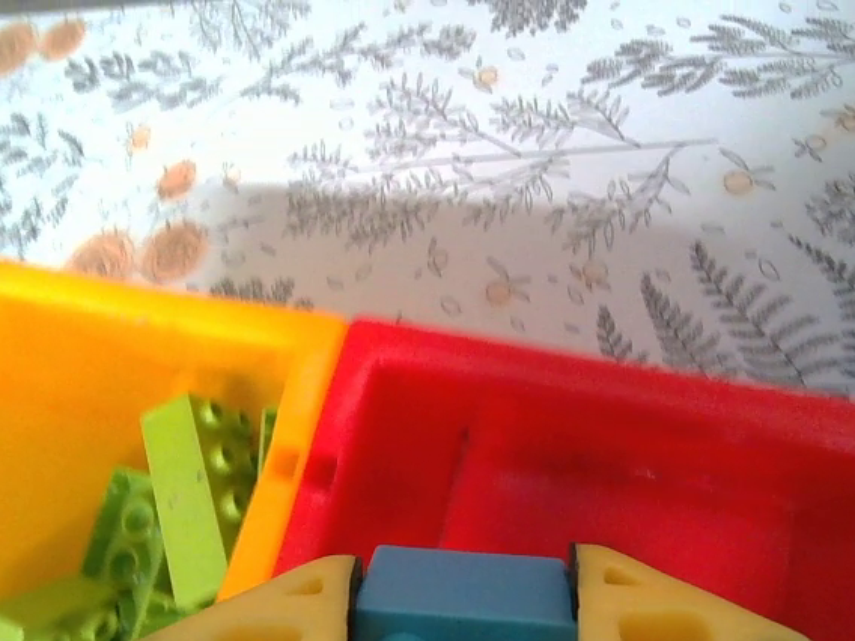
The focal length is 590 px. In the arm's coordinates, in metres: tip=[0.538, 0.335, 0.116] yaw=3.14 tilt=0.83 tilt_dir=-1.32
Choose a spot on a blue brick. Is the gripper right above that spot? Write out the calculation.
Blue brick: at (465, 625)
Going straight down, the gripper lands at: (457, 584)
Error right in the image ≈ 0.005 m
Error up in the image ≈ -0.005 m
Image right, in the arm's axes = (cos(yaw), sin(yaw)) = (cos(3.14), sin(3.14)) = (-1.000, 0.002)
Image up, in the arm's axes = (-sin(yaw), cos(yaw)) = (-0.002, -1.000)
Move = error right * image right + error up * image up = 0.005 * (-1.000, 0.002) + (-0.005) * (-0.002, -1.000) = (-0.005, 0.005) m
Goal = tip + move = (0.538, 0.335) + (-0.005, 0.005) = (0.533, 0.340) m
Distance to move = sqrt((-0.005)^2 + 0.005^2) = 0.007 m
Lined up (within 0.02 m)? 0.007 < 0.02, so yes
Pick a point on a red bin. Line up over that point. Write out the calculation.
Red bin: at (642, 497)
Going straight down, the gripper lands at: (457, 584)
Error right in the image ≈ 0.033 m
Error up in the image ≈ 0.022 m
Image right, in the arm's axes = (cos(yaw), sin(yaw)) = (cos(3.14), sin(3.14)) = (-1.000, 0.002)
Image up, in the arm's axes = (-sin(yaw), cos(yaw)) = (-0.002, -1.000)
Move = error right * image right + error up * image up = 0.033 * (-1.000, 0.002) + 0.022 * (-0.002, -1.000) = (-0.033, -0.022) m
Goal = tip + move = (0.538, 0.335) + (-0.033, -0.022) = (0.505, 0.313) m
Distance to move = sqrt((-0.033)^2 + (-0.022)^2) = 0.040 m
Lined up to begin with (within 0.02 m)? 0.040 >= 0.02, so no
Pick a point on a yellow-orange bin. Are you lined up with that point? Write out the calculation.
Yellow-orange bin: at (54, 391)
Going straight down, the gripper lands at: (457, 584)
Error right in the image ≈ -0.137 m
Error up in the image ≈ 0.056 m
Image right, in the arm's axes = (cos(yaw), sin(yaw)) = (cos(3.14), sin(3.14)) = (-1.000, 0.002)
Image up, in the arm's axes = (-sin(yaw), cos(yaw)) = (-0.002, -1.000)
Move = error right * image right + error up * image up = -0.137 * (-1.000, 0.002) + 0.056 * (-0.002, -1.000) = (0.137, -0.056) m
Goal = tip + move = (0.538, 0.335) + (0.137, -0.056) = (0.675, 0.279) m
Distance to move = sqrt(0.137^2 + (-0.056)^2) = 0.148 m
Lined up (within 0.02 m)? 0.148 >= 0.02, so no
